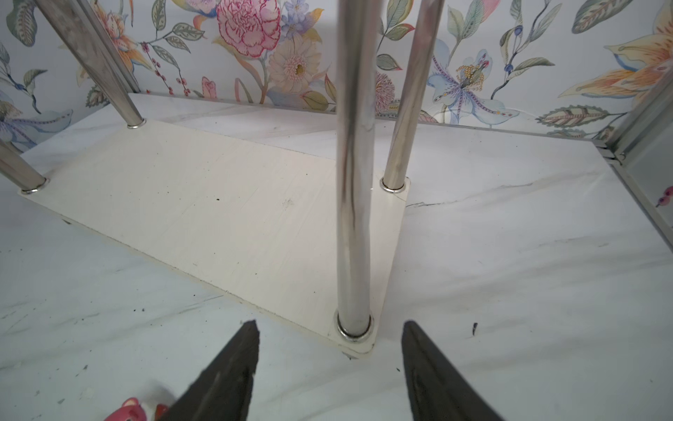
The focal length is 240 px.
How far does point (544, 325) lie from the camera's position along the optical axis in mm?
238

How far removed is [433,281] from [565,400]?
0.425 ft

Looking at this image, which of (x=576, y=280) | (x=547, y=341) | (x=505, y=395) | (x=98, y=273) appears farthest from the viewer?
(x=98, y=273)

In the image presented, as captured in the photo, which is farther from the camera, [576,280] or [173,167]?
[173,167]

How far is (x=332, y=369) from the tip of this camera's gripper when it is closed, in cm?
16.7

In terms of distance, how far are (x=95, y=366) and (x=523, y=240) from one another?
1.649ft

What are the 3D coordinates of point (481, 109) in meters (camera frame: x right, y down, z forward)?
(0.323, -0.176, 0.493)

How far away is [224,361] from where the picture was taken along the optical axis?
7.1cm

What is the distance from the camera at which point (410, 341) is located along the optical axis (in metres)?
0.085

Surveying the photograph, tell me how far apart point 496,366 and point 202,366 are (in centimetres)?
28.3

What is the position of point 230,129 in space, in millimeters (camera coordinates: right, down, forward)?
(-214, -143, 518)

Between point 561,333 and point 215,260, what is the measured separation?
1.148 ft

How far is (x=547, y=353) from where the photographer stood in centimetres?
22.4

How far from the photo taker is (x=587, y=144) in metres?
0.416

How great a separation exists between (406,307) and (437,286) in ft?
0.149

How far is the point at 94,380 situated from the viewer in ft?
0.757

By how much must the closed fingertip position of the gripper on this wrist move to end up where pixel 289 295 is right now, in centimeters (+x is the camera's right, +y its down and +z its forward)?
(-3.3, 3.0, 11.5)

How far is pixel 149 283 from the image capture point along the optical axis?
0.963 ft

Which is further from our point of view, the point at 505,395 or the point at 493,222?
the point at 493,222

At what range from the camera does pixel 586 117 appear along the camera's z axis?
44.4 cm

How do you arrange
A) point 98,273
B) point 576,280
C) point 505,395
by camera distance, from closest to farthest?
1. point 505,395
2. point 576,280
3. point 98,273

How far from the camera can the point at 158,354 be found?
243 mm

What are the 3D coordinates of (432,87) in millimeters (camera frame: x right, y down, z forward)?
(222, -220, 497)

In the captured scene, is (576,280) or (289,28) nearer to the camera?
(576,280)

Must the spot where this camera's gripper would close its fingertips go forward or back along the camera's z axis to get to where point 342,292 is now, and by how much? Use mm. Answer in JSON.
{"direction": "forward", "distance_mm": 55}

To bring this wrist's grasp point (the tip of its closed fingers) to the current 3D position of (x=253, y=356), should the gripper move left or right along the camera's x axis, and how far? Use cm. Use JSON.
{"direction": "left", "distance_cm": 2.8}

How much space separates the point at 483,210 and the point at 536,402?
20.5 centimetres
